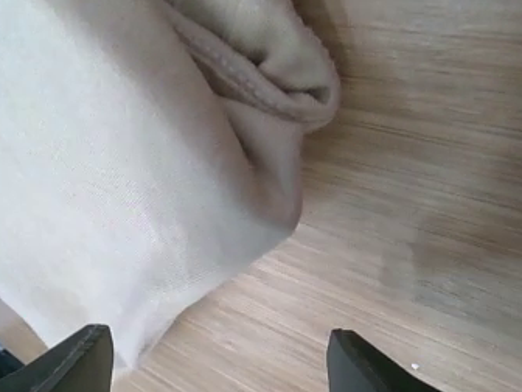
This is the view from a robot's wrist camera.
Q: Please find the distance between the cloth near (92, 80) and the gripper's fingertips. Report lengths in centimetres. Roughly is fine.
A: 7
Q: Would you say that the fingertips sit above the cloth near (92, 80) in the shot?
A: no
